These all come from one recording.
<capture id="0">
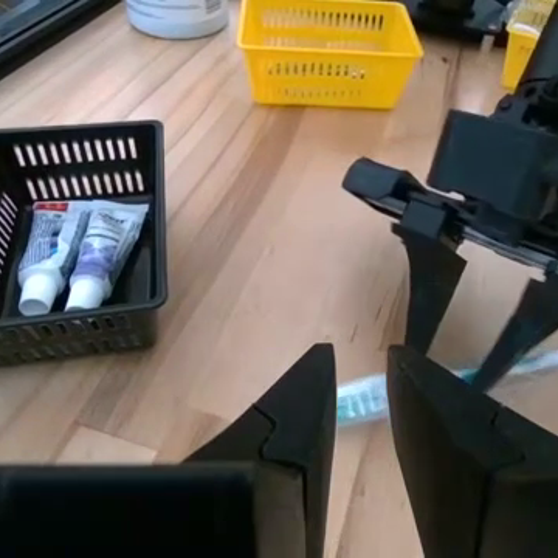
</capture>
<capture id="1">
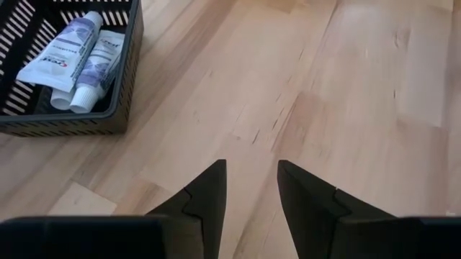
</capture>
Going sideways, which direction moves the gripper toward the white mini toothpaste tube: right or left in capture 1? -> left
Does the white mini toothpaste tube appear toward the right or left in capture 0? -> left
